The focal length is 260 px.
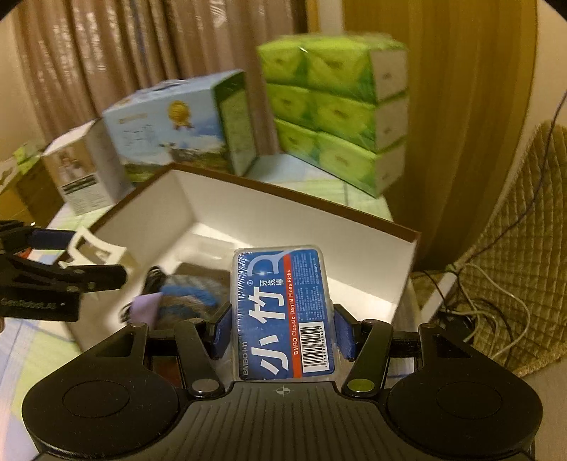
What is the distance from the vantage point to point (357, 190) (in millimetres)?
436

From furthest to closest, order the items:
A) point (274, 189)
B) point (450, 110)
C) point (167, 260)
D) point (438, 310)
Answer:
1. point (438, 310)
2. point (450, 110)
3. point (167, 260)
4. point (274, 189)

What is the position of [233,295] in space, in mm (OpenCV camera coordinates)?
(-24, 25, 128)

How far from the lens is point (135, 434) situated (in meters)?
0.036

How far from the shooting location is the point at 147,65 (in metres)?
0.967

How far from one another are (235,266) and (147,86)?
4.569 ft

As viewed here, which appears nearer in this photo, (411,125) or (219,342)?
(219,342)

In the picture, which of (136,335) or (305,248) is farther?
(305,248)

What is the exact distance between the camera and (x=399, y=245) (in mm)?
222

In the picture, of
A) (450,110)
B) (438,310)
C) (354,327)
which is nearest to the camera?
(354,327)

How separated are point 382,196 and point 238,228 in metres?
0.243

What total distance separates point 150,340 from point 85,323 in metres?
0.274

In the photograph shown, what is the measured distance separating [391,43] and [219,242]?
36.8 centimetres

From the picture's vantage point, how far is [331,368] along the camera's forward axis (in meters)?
0.107

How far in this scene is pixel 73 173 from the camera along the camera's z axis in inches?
16.73

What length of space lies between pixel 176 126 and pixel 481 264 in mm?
803

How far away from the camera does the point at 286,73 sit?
388mm

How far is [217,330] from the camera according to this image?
10.3 centimetres

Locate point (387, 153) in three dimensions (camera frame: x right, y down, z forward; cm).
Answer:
(16.4, -14.3, 37.2)

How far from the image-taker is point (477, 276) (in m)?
0.600

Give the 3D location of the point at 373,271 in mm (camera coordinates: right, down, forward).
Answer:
(96, 27, 265)

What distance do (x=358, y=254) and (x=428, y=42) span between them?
0.452 metres

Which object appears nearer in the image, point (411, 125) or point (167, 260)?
point (167, 260)
